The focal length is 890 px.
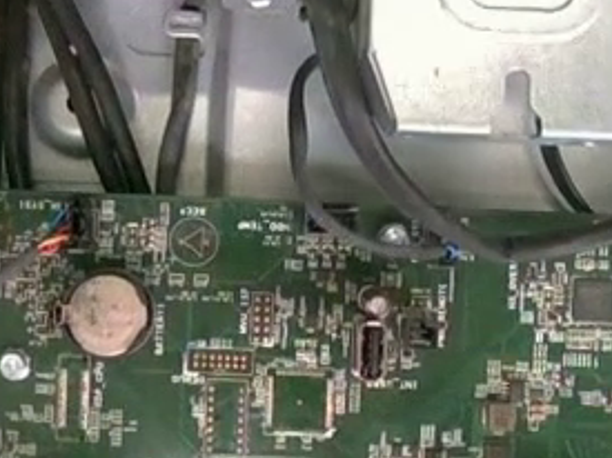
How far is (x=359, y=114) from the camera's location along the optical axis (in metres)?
0.156

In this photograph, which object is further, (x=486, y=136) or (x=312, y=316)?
(x=312, y=316)

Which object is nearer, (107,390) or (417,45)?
(417,45)

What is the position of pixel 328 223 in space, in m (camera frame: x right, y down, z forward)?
(0.005, -0.001, 0.213)

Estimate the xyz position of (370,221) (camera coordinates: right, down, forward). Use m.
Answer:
(0.016, -0.002, 0.224)

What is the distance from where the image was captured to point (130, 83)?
238 mm

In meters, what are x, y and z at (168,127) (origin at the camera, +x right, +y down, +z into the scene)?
(-0.037, -0.027, 0.233)

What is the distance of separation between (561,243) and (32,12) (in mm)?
151

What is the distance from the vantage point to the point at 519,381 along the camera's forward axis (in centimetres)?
22.5

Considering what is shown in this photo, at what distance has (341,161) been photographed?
0.774ft

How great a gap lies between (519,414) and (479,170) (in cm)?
6.5

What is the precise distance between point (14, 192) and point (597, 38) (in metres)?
0.145

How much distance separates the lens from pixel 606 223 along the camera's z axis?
0.219 m

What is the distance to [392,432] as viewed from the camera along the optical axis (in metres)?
0.224

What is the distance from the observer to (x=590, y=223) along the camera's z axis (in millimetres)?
224

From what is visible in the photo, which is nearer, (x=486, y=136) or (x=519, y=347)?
(x=486, y=136)

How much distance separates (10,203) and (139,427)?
0.214 feet

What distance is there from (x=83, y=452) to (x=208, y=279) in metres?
0.054

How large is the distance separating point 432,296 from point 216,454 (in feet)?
0.221

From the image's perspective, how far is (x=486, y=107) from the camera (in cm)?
14.3

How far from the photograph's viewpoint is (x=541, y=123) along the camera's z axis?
144mm
